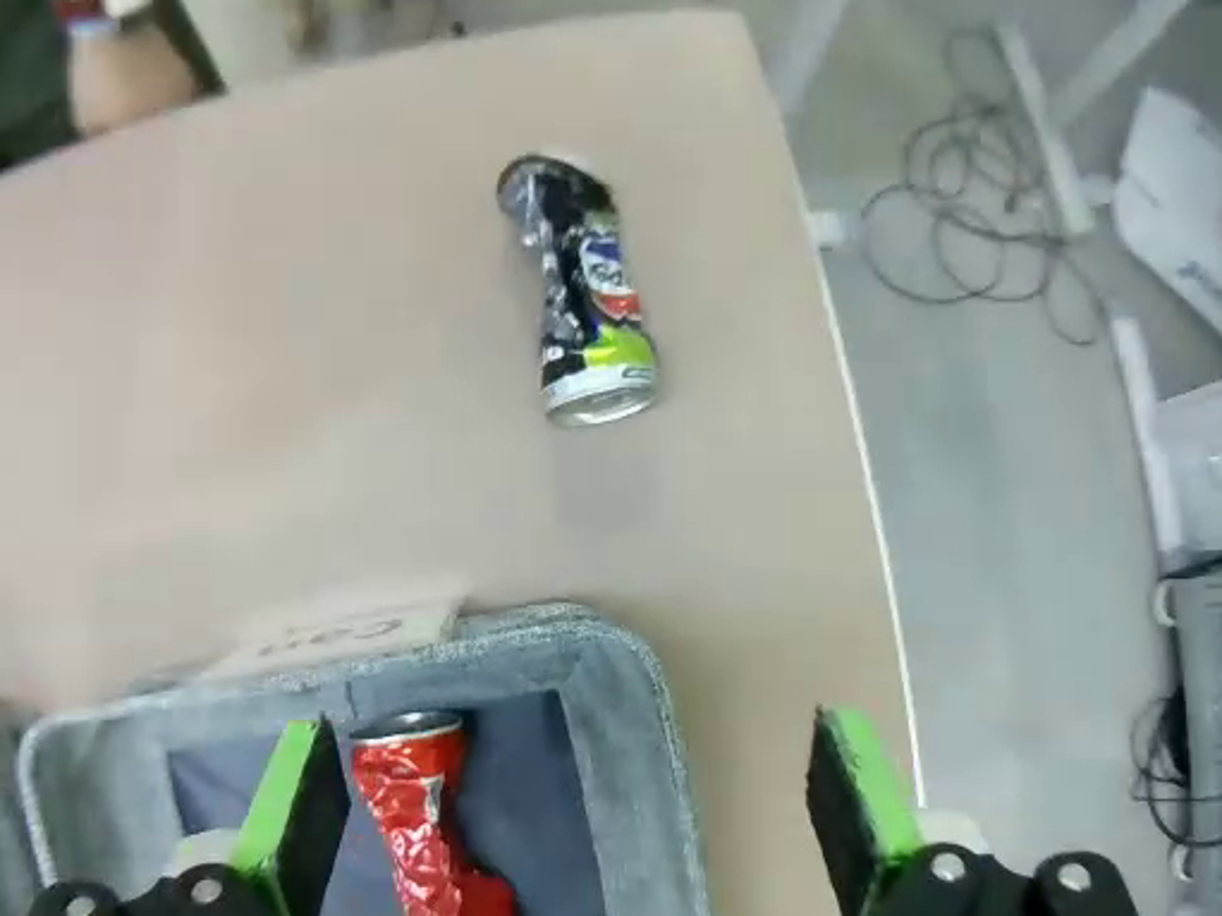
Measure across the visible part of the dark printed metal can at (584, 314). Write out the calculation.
Physical size ~ 12.9 cm
Edge pixels: (548, 156), (609, 419)
Size in pixels = sqrt((609 - 548)**2 + (419 - 156)**2) = 270 px
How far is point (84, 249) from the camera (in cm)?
43.6
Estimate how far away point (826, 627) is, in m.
0.413
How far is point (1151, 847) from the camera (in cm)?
121.3
